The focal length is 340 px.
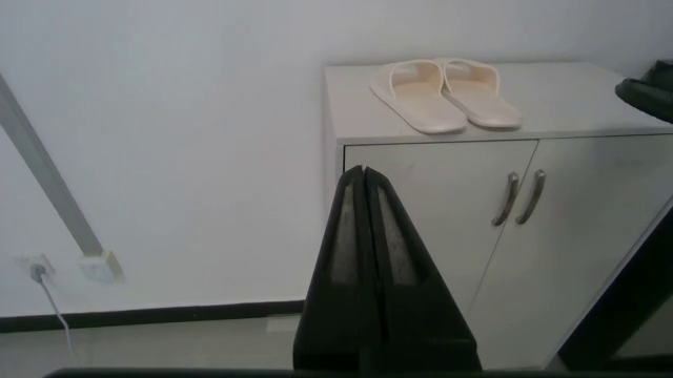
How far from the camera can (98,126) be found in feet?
2.082

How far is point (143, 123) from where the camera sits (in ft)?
2.106

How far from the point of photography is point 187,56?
585 mm

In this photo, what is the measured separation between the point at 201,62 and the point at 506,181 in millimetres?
526

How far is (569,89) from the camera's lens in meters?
0.543

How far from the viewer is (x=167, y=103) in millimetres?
626

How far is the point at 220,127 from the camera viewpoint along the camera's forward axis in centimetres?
66.4

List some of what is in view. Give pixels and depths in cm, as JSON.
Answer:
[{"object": "white cabinet", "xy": [442, 189], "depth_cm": 45.1}]

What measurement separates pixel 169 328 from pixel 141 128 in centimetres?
61.0

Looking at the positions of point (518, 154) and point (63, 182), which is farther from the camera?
point (63, 182)

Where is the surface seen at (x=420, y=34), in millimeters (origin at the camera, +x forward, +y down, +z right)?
(614, -284, 152)

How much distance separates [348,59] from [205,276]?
2.136 feet

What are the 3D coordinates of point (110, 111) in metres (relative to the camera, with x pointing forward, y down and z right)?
(0.622, -0.146, -0.411)

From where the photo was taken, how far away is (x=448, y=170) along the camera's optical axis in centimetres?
43.2

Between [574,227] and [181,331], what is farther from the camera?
[181,331]

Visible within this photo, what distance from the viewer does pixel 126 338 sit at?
0.941m

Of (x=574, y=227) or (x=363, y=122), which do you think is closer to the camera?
(x=363, y=122)

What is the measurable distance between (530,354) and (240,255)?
28.75 inches
